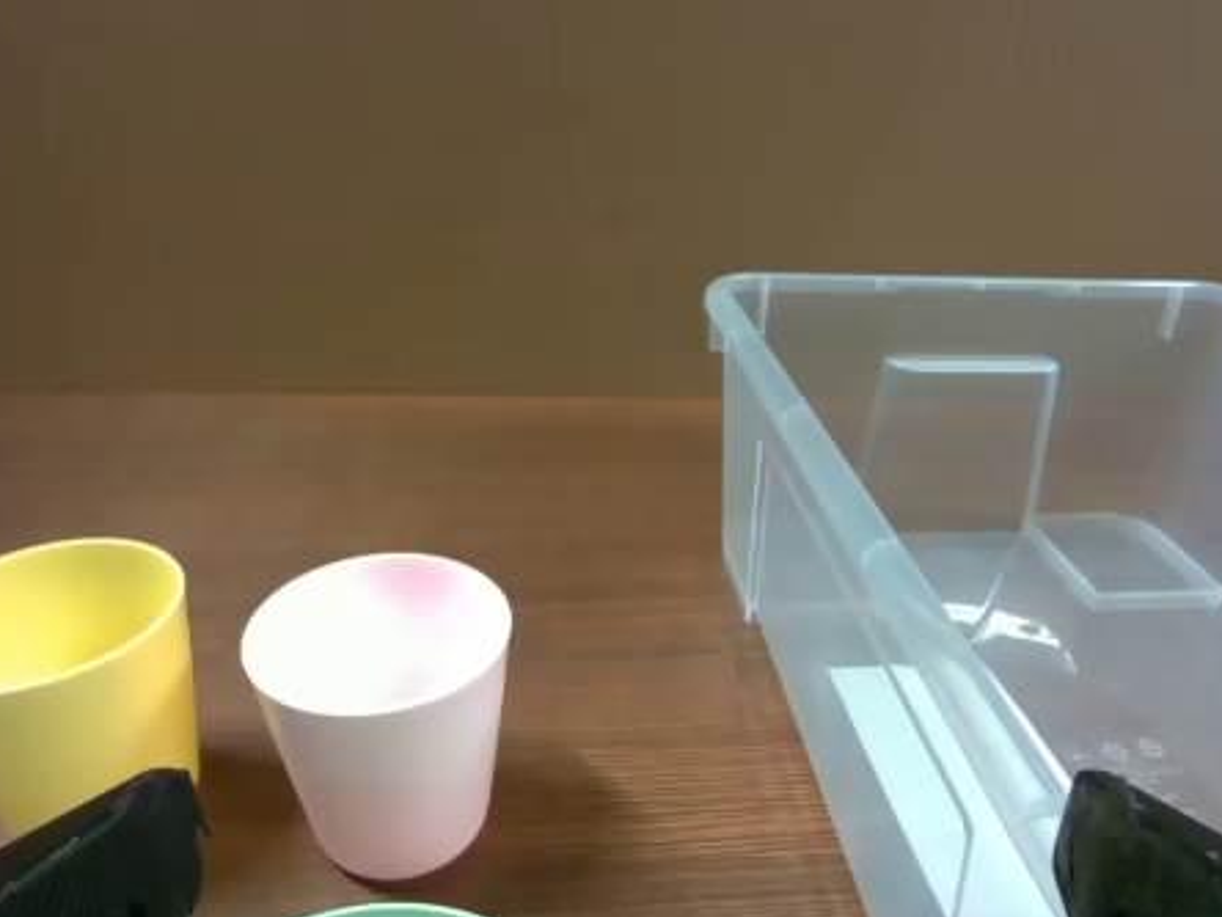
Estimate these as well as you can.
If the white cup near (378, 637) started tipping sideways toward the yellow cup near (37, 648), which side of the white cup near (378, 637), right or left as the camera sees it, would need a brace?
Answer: left
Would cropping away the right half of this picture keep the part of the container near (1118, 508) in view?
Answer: no
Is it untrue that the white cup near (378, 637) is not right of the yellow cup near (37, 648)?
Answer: yes
